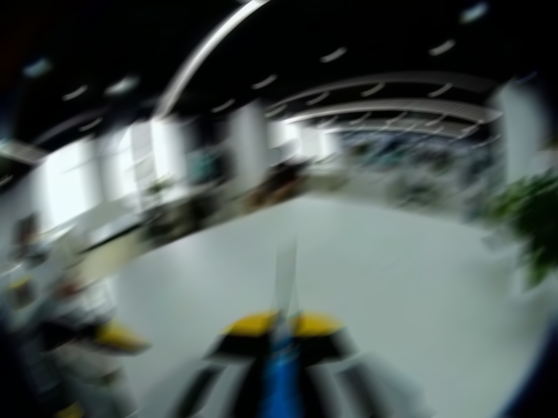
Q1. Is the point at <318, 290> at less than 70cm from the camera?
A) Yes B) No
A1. A

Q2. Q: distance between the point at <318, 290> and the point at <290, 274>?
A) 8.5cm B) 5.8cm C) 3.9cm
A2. A

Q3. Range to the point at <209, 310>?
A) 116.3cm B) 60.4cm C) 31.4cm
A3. C

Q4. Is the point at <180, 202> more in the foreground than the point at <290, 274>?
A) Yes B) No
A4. B

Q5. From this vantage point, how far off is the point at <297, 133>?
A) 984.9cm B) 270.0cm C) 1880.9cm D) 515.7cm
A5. D

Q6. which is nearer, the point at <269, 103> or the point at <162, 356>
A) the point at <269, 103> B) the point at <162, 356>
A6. B

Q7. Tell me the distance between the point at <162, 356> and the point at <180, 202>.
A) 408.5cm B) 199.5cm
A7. B

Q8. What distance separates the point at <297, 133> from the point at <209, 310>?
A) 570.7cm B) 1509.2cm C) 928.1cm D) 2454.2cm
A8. A

